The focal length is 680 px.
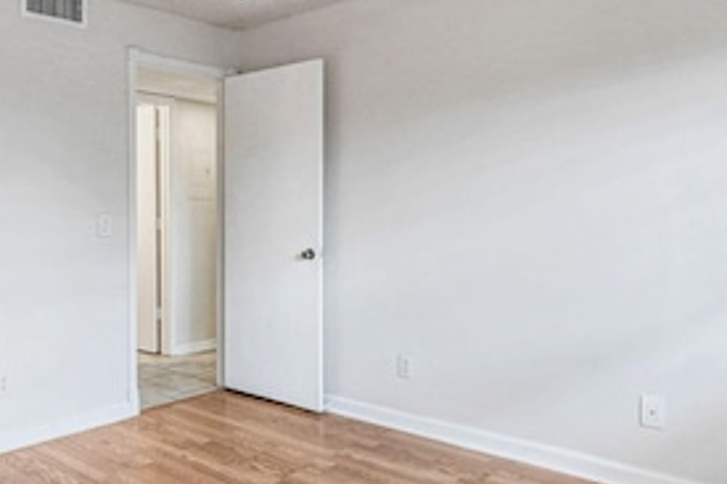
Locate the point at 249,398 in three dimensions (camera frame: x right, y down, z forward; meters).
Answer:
(-0.77, 1.00, 4.38)

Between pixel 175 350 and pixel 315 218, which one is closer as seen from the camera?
pixel 315 218

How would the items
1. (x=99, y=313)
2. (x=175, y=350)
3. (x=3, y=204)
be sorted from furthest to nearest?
1. (x=175, y=350)
2. (x=99, y=313)
3. (x=3, y=204)

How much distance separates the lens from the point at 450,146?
373cm

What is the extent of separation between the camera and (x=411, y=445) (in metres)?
3.72

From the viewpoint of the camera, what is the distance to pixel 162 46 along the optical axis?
13.0 feet

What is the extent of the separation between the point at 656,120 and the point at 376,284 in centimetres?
157

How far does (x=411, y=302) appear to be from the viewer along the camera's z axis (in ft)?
12.8

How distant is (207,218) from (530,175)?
302cm

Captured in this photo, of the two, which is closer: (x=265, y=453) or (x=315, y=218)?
(x=265, y=453)

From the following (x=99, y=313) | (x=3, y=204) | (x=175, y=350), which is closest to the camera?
(x=3, y=204)

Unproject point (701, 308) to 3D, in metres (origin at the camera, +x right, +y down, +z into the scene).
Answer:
(1.29, 0.25, 3.21)

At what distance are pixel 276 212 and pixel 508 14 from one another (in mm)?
1686

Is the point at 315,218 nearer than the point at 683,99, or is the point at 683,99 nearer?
the point at 683,99

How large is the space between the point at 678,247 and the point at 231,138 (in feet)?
8.23

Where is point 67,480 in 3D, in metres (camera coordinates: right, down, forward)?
(-1.33, 1.07, 2.89)

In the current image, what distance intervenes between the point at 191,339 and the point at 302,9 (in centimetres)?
290

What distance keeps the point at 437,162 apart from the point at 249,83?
134 cm

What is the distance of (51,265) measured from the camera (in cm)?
338

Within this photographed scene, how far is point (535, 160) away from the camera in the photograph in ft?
11.5

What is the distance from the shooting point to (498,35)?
357cm

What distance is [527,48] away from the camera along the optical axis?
350 centimetres

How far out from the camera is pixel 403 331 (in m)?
3.94
